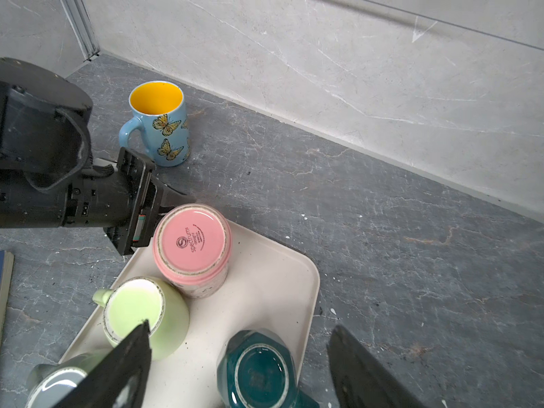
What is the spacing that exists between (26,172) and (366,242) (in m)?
0.449

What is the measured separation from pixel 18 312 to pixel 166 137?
0.298 meters

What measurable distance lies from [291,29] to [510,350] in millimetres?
596

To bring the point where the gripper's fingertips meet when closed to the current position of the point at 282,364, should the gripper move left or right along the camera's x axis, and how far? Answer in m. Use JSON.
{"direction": "right", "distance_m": 0.019}

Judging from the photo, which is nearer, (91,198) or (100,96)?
(91,198)

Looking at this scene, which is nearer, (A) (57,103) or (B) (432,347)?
(A) (57,103)

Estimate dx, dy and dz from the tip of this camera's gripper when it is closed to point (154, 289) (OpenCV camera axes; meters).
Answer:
(-0.106, 0.028, 0.120)

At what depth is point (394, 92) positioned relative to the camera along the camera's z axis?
1.546 ft

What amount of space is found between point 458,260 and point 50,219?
583 mm

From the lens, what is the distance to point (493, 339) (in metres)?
0.385

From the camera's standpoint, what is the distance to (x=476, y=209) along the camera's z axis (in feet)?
1.707

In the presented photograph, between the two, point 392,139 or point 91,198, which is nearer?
point 91,198

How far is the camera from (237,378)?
0.626ft

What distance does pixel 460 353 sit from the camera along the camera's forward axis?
1.193ft

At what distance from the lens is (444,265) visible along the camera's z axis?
43.4 cm

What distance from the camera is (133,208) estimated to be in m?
0.219

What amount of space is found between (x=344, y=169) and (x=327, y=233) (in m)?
0.155

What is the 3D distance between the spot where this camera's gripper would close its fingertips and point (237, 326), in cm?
24.3

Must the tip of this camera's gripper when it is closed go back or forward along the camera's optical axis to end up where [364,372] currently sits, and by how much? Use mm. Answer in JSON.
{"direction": "back", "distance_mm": 22}

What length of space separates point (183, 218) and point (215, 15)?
0.433 metres

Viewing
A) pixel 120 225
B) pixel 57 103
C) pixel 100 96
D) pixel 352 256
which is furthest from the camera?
pixel 100 96

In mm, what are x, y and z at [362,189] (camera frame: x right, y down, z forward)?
(176, -26, 485)

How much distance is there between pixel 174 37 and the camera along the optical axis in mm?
513

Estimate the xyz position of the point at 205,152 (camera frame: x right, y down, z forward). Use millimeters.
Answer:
(-139, -97, 454)

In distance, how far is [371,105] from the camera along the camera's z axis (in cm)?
50.1

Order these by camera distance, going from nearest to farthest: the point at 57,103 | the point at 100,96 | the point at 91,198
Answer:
the point at 57,103 → the point at 91,198 → the point at 100,96

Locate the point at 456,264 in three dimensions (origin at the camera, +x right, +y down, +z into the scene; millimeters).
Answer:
(313, 98, 441)
